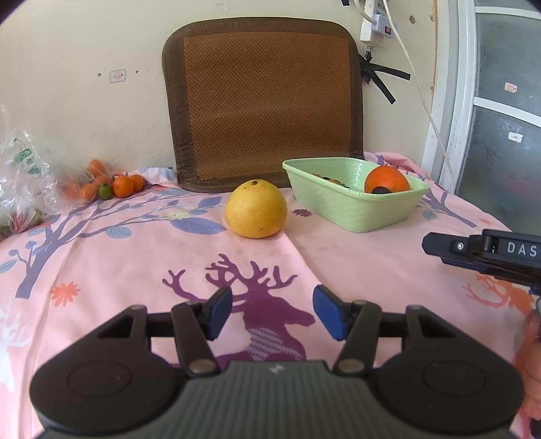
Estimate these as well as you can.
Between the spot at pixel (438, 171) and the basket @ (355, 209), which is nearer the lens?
Looks like the basket @ (355, 209).
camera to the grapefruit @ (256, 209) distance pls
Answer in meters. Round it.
Somewhere near 0.24 m.
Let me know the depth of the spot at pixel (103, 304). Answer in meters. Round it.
Close to 0.16 m.
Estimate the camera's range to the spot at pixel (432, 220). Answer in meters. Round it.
Roughly 0.33 m from the viewpoint.
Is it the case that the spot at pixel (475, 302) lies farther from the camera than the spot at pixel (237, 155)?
No.
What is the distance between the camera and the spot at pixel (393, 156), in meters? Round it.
Approximately 0.55 m.
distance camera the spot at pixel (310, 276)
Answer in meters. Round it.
0.20 m or so.
